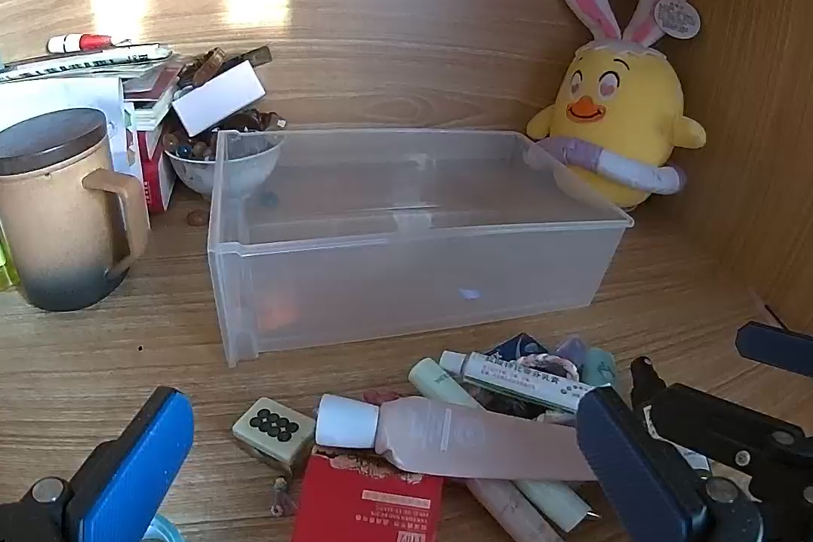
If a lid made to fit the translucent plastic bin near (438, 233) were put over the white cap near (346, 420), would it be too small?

no

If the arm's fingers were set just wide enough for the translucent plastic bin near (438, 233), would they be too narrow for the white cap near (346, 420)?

no

